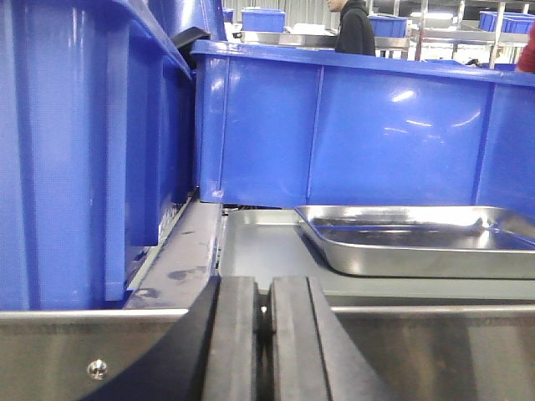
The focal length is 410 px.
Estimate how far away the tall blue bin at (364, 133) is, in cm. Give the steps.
Physical size ≈ 32.7 cm
Endpoints: (197, 120), (487, 143)
Size in the image = √((487 - 197)² + (143 - 120)²) = 291 px
Distance from the camera = focal length × physical size / size in the image = 410 × 32.7 / 291 = 46.1 cm
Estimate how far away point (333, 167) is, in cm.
45.5
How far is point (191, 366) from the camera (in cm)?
7.2
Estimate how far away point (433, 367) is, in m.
0.227
